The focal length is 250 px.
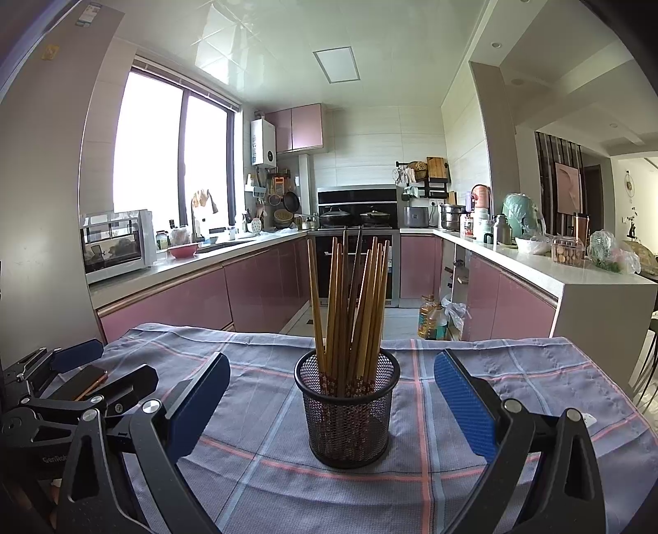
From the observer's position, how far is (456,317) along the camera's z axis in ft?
4.894

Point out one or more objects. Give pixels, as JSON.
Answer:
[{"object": "mesh holder", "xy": [348, 415]}]

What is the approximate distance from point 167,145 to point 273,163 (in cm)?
134.8

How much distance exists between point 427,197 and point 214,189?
224.8 centimetres

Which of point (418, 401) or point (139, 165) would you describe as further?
point (139, 165)

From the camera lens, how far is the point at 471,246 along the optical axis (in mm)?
1142

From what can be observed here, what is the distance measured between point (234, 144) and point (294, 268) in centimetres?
144.7

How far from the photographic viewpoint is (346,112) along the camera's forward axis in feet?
8.322

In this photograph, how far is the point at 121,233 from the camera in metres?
0.719

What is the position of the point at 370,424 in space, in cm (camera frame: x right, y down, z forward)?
(3.3, 11.6, 18.3)

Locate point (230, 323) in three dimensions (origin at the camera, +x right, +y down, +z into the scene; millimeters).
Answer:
(-532, 211, 1266)

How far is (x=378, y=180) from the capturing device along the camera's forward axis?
2702mm

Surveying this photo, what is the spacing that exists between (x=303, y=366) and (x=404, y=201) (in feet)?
9.150

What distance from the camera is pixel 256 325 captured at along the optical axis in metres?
1.554

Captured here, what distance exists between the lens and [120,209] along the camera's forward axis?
1074 mm

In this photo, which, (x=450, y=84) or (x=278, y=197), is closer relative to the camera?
(x=450, y=84)

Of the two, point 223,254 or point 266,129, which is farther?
point 266,129

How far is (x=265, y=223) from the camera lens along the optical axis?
2.625m
